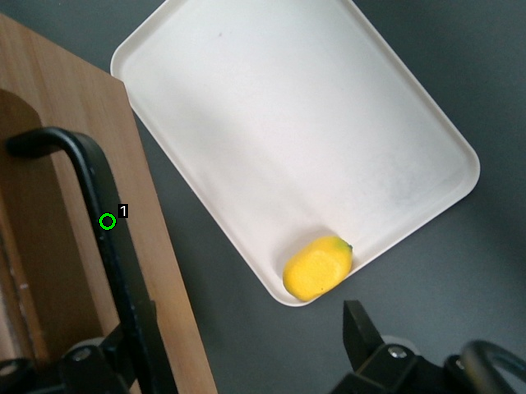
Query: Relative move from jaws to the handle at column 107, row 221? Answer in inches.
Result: Left: 1.7 inches, up: 2.0 inches, back: 1.7 inches.
